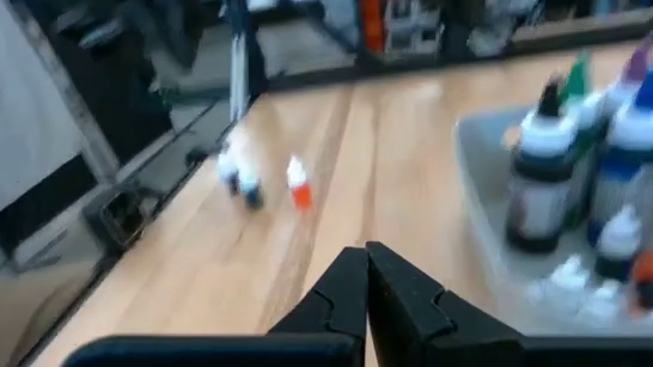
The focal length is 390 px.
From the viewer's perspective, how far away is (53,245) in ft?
6.689

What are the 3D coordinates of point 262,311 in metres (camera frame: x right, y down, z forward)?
(-0.045, 0.089, 0.270)

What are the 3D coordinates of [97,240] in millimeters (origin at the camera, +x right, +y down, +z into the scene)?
(-210, 53, 357)

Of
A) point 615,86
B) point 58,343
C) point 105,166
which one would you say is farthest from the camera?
point 105,166

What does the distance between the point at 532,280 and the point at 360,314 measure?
0.728 feet

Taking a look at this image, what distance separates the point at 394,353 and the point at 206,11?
39.2 cm

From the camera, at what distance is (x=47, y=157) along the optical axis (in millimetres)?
2124

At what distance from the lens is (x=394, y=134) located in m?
0.480

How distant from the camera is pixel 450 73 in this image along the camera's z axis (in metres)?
0.636

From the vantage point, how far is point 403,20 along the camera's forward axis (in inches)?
82.95

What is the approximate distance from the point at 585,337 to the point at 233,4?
0.722 meters

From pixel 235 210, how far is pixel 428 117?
0.273 m

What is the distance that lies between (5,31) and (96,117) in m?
0.644

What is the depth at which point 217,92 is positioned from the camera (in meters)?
0.745

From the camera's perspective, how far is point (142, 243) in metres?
0.373

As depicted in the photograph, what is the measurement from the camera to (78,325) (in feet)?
0.956

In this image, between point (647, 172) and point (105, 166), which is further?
point (105, 166)

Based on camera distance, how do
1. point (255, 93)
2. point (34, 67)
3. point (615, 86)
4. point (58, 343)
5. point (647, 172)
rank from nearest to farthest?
1. point (647, 172)
2. point (615, 86)
3. point (58, 343)
4. point (255, 93)
5. point (34, 67)

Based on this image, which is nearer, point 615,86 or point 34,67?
point 615,86

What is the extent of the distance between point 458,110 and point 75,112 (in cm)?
244.3

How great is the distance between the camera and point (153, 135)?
298.3cm

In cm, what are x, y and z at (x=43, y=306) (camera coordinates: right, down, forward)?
(-23.4, 10.2, 31.9)

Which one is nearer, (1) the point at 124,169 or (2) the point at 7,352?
(2) the point at 7,352
